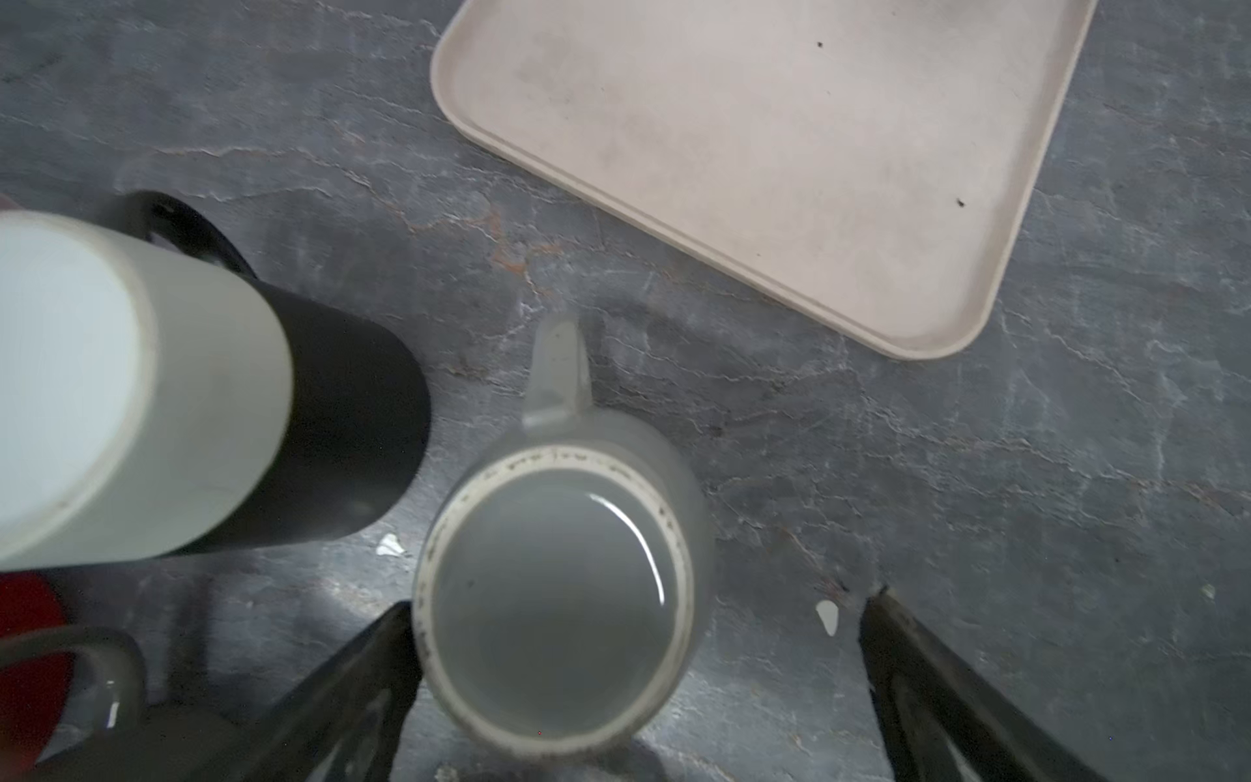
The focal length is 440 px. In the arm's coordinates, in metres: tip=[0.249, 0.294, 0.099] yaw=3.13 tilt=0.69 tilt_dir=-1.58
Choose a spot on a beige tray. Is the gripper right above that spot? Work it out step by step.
Beige tray: at (812, 169)
Where the gripper would land: (637, 628)
Offset right in the image ≈ 0.083 m
Offset up in the image ≈ 0.163 m
Image right, in the arm's axes = (cos(yaw), sin(yaw)) = (cos(3.13), sin(3.13)) = (-1.000, 0.012)
Image up, in the arm's axes = (-sin(yaw), cos(yaw)) = (-0.012, -1.000)
Move = offset right · image right + offset up · image up = 0.083 · (-1.000, 0.012) + 0.163 · (-0.012, -1.000) = (-0.085, -0.162) m
Target = tip + move = (0.249, 0.294) + (-0.085, -0.162) = (0.164, 0.132) m
Distance to move = √((-0.085)² + (-0.162)²) = 0.183 m
Lined up (within 0.02 m)? 0.183 ≥ 0.02, so no
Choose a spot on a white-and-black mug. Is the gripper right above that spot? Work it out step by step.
White-and-black mug: at (202, 405)
Where the gripper would land: (637, 628)
Offset right in the image ≈ -0.095 m
Offset up in the image ≈ 0.044 m
Image right, in the arm's axes = (cos(yaw), sin(yaw)) = (cos(3.13), sin(3.13)) = (-1.000, 0.012)
Image up, in the arm's axes = (-sin(yaw), cos(yaw)) = (-0.012, -1.000)
Move = offset right · image right + offset up · image up = -0.095 · (-1.000, 0.012) + 0.044 · (-0.012, -1.000) = (0.094, -0.045) m
Target = tip + move = (0.249, 0.294) + (0.094, -0.045) = (0.343, 0.249) m
Distance to move = √(0.094² + (-0.045)²) = 0.104 m
Lined up (within 0.02 m)? 0.104 ≥ 0.02, so no
